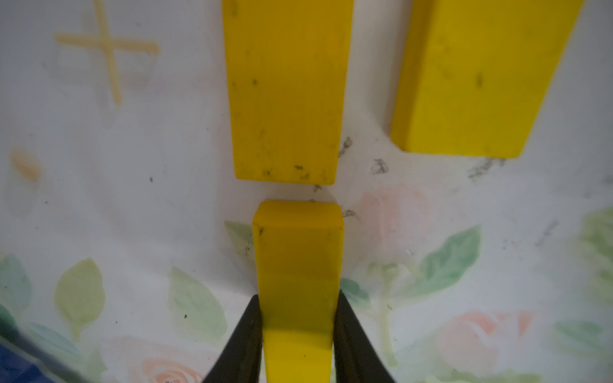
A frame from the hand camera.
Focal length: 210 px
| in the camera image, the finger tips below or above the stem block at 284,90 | Below. |
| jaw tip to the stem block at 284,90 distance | 0.084 m. |
